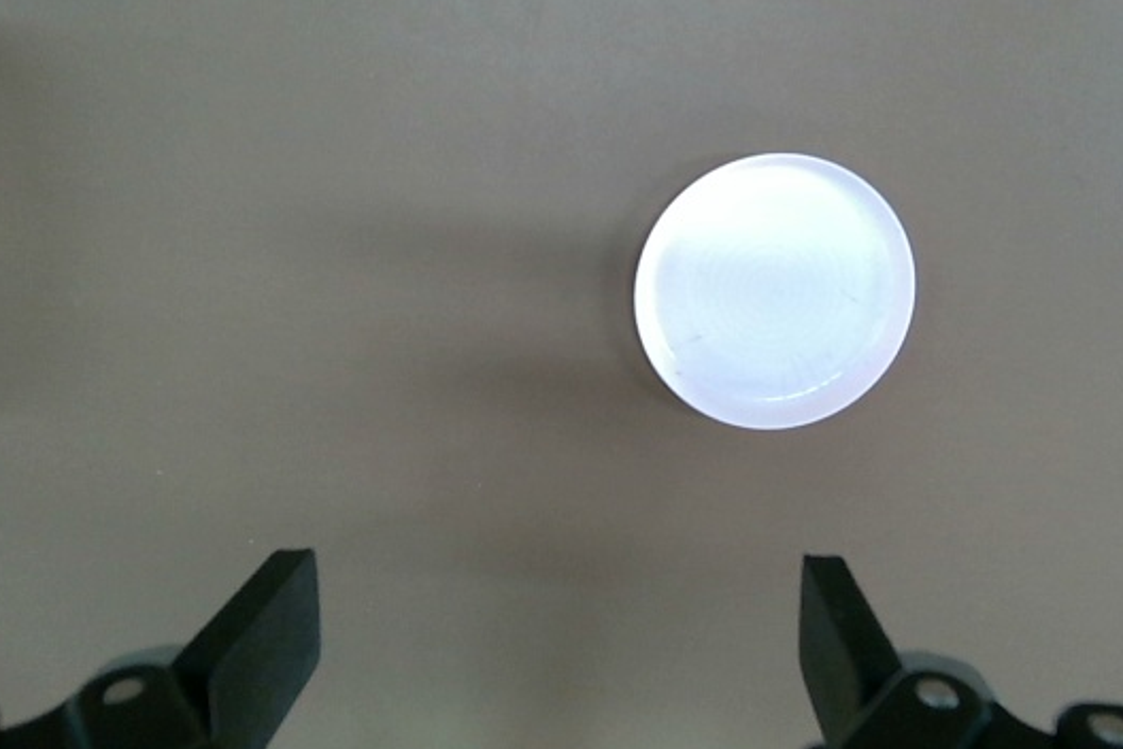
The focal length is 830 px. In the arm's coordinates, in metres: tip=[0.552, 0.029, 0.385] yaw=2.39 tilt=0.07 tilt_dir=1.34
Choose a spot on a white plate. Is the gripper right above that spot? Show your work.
White plate: at (775, 273)
Where the gripper would land: (579, 262)
Gap right in the image ≈ 0.131 m
Gap up in the image ≈ -0.009 m
Image right, in the arm's axes = (cos(yaw), sin(yaw)) = (cos(2.39), sin(2.39)) = (-0.731, 0.683)
Image up, in the arm's axes = (-sin(yaw), cos(yaw)) = (-0.683, -0.731)
Move = gap right × image right + gap up × image up = 0.131 × (-0.731, 0.683) + (-0.009) × (-0.683, -0.731) = (-0.090, 0.096) m
New position = tip + move = (0.552, 0.029) + (-0.090, 0.096) = (0.462, 0.125) m
Distance to move = √((-0.090)² + 0.096²) = 0.132 m
Lined up (within 0.02 m)? 0.132 ≥ 0.02, so no
